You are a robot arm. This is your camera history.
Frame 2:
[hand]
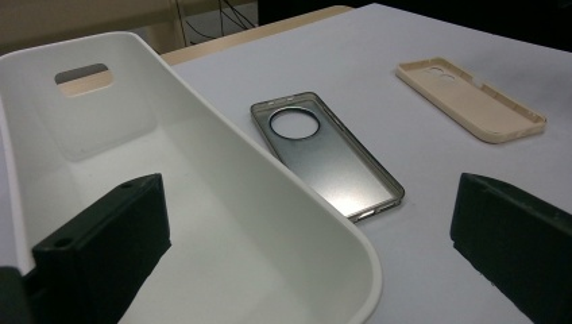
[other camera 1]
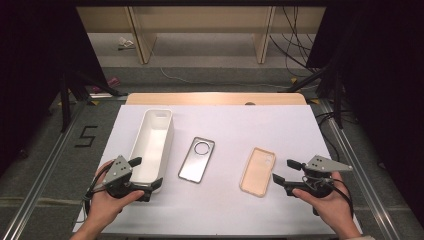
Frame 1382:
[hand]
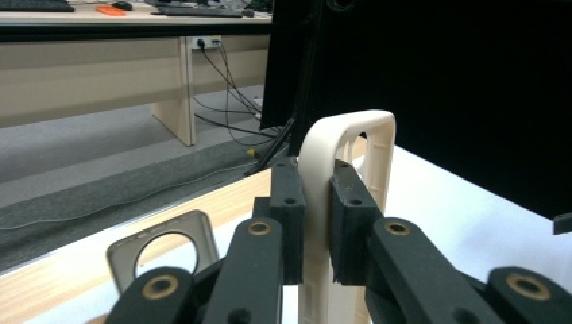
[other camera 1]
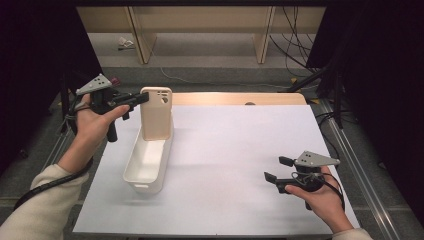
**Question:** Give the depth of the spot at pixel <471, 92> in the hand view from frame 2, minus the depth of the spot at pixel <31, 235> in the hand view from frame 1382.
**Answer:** -0.821 meters

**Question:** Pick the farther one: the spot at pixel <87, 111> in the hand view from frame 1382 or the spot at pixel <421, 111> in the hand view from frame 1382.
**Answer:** The spot at pixel <87, 111> in the hand view from frame 1382

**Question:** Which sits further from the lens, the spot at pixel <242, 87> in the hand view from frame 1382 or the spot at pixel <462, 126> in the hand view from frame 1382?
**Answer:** The spot at pixel <242, 87> in the hand view from frame 1382

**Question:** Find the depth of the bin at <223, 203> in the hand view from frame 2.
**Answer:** 0.221 meters

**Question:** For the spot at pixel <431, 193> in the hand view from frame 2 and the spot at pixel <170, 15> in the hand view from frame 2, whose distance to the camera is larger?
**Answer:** The spot at pixel <170, 15> in the hand view from frame 2

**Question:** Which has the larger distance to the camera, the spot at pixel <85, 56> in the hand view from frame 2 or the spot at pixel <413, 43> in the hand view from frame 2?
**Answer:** The spot at pixel <413, 43> in the hand view from frame 2

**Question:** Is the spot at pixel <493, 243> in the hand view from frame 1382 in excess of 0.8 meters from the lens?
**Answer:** No

